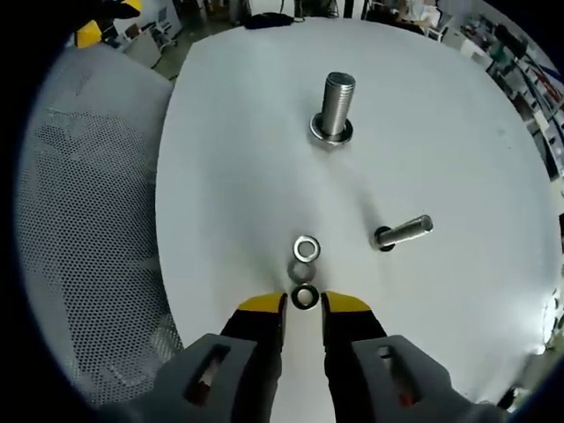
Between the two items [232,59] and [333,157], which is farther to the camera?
[232,59]

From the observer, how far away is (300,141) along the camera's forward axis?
156mm

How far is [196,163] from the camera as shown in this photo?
154 millimetres

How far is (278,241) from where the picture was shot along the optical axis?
0.133 meters

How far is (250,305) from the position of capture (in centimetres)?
8.2

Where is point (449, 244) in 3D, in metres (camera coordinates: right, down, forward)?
(0.144, 0.031, 0.129)

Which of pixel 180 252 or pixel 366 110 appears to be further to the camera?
pixel 366 110

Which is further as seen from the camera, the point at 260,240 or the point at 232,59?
the point at 232,59

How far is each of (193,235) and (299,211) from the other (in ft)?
0.291

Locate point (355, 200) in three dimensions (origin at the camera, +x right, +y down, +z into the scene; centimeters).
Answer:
(4.7, -0.9, 14.1)

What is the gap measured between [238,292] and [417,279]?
14.2cm

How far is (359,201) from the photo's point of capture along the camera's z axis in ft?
0.461

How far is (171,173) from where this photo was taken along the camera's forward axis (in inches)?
6.00

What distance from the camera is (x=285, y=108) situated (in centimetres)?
16.9

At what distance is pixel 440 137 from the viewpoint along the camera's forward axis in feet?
0.530

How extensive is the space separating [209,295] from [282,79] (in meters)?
0.239

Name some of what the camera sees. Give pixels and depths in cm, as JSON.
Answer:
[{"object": "dark washer", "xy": [305, 297], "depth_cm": 12.2}, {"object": "bright washer", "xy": [306, 248], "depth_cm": 13.2}]

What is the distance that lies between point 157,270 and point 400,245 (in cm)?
22.0
